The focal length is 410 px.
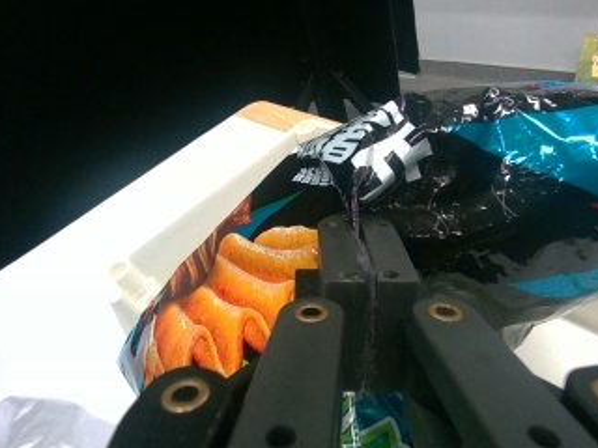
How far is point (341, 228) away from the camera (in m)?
0.100

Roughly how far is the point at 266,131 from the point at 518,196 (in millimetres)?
435

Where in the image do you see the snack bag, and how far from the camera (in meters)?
(501, 168), 0.094 meters

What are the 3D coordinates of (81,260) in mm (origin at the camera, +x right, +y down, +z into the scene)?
(-220, 37, 420)

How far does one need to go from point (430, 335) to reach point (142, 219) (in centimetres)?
42.0

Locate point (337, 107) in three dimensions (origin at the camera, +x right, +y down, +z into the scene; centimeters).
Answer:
(14.2, -42.7, 148.1)

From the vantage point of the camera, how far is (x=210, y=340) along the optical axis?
0.367ft

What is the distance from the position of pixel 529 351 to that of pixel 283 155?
0.219 meters

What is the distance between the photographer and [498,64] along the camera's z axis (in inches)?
61.01

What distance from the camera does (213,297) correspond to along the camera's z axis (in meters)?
0.120

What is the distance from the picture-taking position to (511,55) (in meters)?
1.496

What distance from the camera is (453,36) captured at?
1.620m

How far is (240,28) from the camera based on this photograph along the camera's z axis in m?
1.191

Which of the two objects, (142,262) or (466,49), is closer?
(142,262)

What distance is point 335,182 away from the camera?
0.364 feet

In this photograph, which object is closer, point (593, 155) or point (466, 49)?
point (593, 155)

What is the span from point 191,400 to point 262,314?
0.048 metres

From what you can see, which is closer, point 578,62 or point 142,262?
point 142,262
